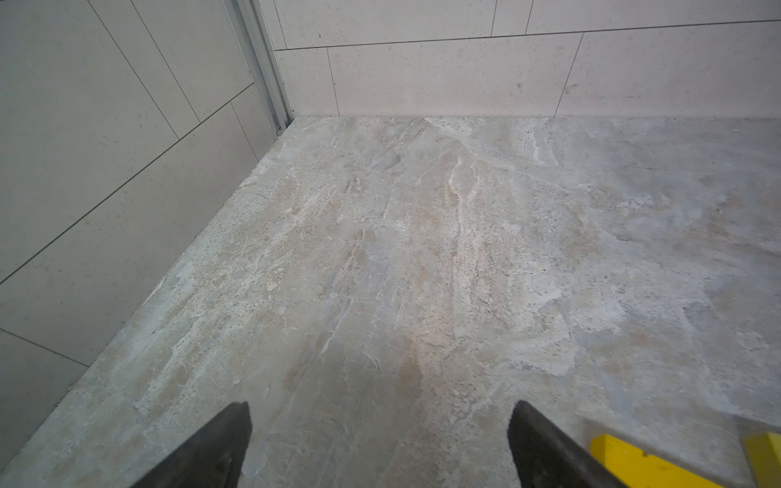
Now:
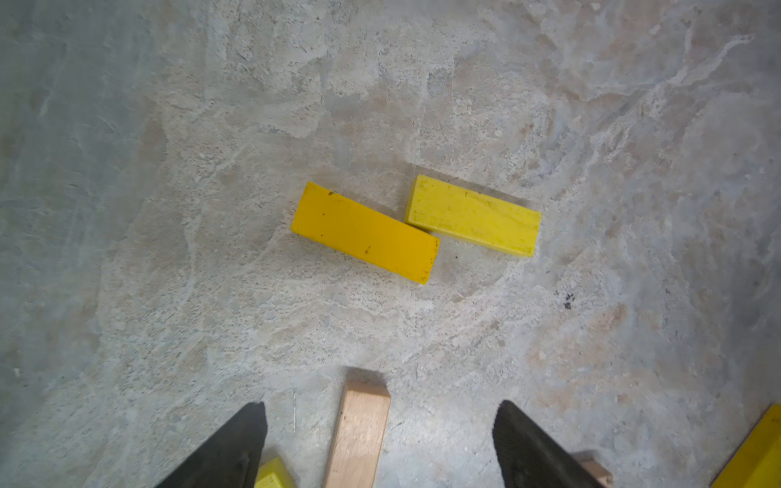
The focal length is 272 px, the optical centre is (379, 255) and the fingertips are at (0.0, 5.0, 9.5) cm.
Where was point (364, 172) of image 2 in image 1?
[658, 421]
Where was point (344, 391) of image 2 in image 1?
out of view
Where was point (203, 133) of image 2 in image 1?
[455, 369]
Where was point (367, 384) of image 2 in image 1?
out of view
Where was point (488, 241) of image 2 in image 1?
out of view
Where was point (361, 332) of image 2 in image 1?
out of view
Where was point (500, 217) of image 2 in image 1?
out of view
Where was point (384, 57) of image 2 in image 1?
[622, 295]
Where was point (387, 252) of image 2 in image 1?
out of view
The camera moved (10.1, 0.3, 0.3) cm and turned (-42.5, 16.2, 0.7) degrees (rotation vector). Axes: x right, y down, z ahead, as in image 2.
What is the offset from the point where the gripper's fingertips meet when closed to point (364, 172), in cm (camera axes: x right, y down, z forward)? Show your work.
In image 1: (658, 421)
Lens distortion: small
With the camera's turn undone = (658, 421) rotated by (42.5, -16.2, -0.7) degrees = (513, 190)
Parallax in x = 513 - 364 = 149 px
Pixels from centre = 513 - 379 = 134 px
Depth = (focal length × move right - pixels from centre × move ahead) / parallax = (272 × 10.1 - 134 × 0.3) / 149 = (2747.2 - 40.2) / 149 = 2707 / 149 = 18.2 cm
Right of the camera ≈ -1.0 cm
Down from the camera ≈ -5.2 cm
From the fingertips = (right, down, depth) - fingertips = (-1.0, -5.2, 18.2) - (0.0, 5.0, 9.5) = (-1.0, -10.2, 8.7) cm
Between the fingers? no
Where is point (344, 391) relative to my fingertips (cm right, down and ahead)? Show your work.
In image 1: out of view, so can't triangulate
Depth ≈ 16.9 cm
Right of the camera ≈ -2.2 cm
Down from the camera ≈ 7.9 cm
From the fingertips = (right, down, depth) - fingertips = (-2.2, 7.9, 16.9) - (0.0, 5.0, 9.5) = (-2.2, 2.9, 7.4) cm
Between the fingers? no
